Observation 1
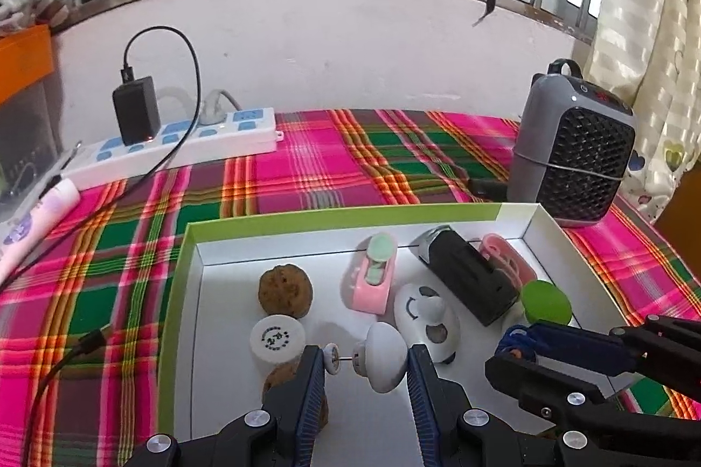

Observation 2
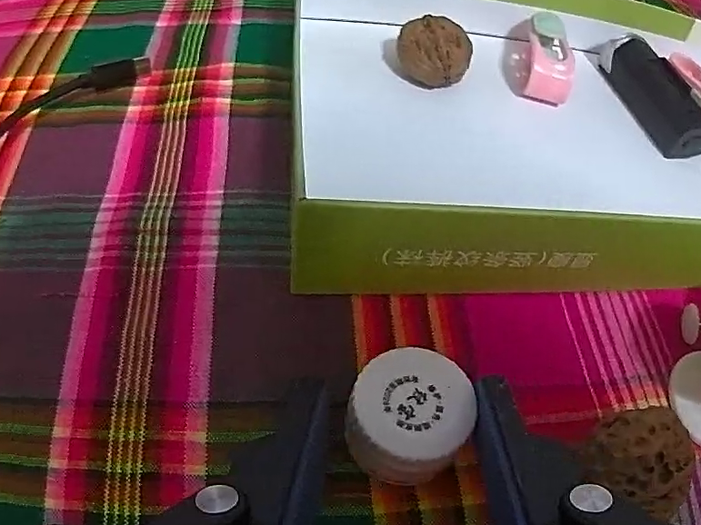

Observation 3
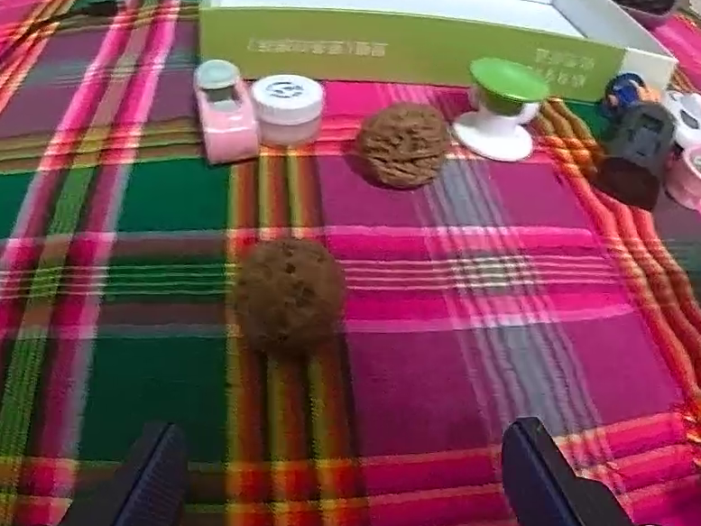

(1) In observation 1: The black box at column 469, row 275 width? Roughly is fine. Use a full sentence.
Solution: To grasp the black box at column 469, row 275, the gripper must open about 0.03 m.
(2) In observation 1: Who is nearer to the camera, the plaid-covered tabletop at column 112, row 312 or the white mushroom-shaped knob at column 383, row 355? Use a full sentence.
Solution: When the plaid-covered tabletop at column 112, row 312 and the white mushroom-shaped knob at column 383, row 355 are compared by distance to the camera, the closer is the white mushroom-shaped knob.
